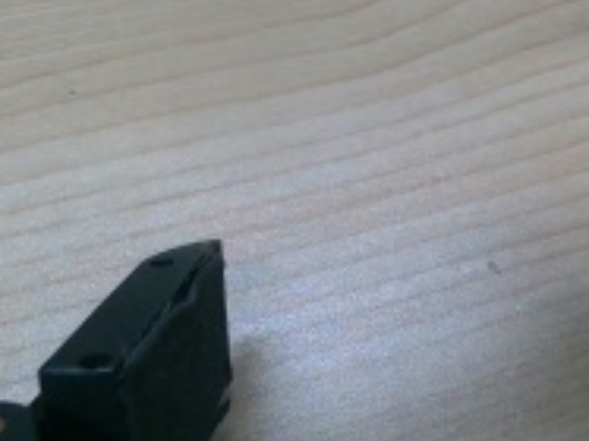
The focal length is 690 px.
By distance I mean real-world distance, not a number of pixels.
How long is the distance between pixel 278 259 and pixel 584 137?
0.063 m

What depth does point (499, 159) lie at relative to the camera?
0.126m

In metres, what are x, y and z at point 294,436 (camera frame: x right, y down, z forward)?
(0.000, 0.033, 0.103)

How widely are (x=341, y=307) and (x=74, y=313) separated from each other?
4.4 centimetres

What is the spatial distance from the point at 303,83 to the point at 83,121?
0.143 ft

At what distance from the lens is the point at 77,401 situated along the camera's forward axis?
0.210 feet

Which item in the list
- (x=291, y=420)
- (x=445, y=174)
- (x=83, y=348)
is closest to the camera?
(x=83, y=348)

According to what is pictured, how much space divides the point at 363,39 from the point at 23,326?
8.6 cm

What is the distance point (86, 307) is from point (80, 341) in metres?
0.051

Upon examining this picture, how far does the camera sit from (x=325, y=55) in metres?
0.144

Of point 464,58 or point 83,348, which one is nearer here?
point 83,348

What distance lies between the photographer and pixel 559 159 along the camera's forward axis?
0.125m

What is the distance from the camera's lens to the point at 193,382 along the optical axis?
0.080 m

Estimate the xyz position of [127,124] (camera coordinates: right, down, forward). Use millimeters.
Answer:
(-32, -18, 138)

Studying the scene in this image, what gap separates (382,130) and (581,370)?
0.057 metres

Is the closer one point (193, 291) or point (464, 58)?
point (193, 291)

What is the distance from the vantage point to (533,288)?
0.112 m

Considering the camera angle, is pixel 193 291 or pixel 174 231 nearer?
pixel 193 291

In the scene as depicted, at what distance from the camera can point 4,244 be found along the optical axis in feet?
0.413

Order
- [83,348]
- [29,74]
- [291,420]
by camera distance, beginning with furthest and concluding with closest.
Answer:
[29,74], [291,420], [83,348]

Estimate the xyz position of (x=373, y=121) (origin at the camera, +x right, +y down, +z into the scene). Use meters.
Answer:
(0.016, -0.019, 0.133)

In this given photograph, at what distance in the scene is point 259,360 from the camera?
110 mm

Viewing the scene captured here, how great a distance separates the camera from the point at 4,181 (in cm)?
13.3
